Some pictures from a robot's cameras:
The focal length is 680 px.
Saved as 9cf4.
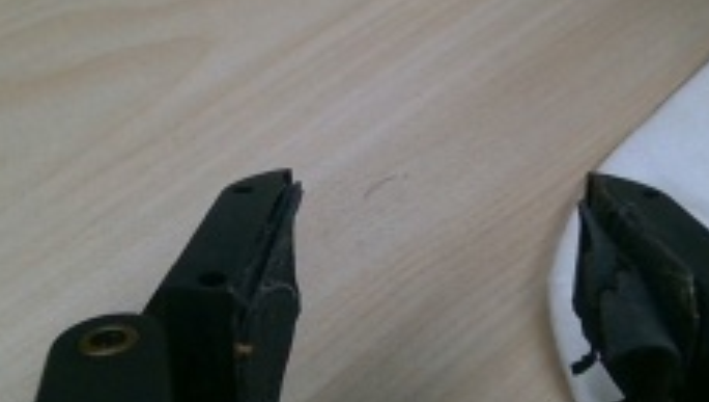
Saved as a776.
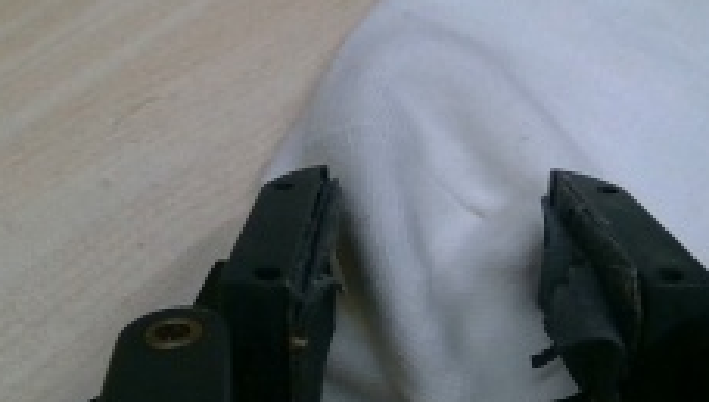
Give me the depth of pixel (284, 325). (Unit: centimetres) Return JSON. {"answer_cm": 7.0}
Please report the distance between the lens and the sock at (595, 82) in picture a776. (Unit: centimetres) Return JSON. {"answer_cm": 12.9}
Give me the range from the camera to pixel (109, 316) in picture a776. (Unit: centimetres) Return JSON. {"answer_cm": 10.8}
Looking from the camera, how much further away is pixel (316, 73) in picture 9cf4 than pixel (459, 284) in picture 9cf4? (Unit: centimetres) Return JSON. {"answer_cm": 2.5}
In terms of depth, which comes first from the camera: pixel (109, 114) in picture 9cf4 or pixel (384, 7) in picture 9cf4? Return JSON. {"answer": "pixel (109, 114) in picture 9cf4"}
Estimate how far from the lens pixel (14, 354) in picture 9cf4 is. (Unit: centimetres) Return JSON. {"answer_cm": 13.3}
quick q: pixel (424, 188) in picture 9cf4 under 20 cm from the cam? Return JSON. {"answer": true}
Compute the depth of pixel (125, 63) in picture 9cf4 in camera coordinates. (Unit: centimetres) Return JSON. {"answer_cm": 16.9}
